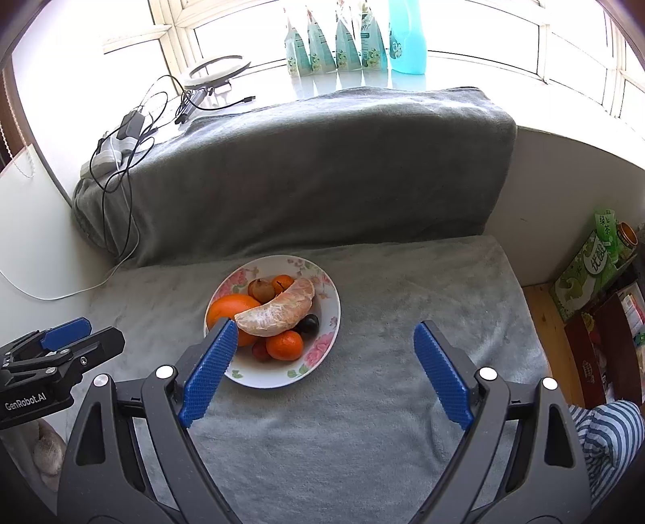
(1) How far does the camera sit from the spot at 146,267?
A) 41.9 cm
B) 24.5 cm
Solution: A
(2) please estimate depth for the spot at 167,218
A) 50.4 cm
B) 70.9 cm
C) 35.9 cm
Solution: C
(3) How far back from the lens is the spot at 154,146?
A) 33.0 cm
B) 19.6 cm
Solution: A
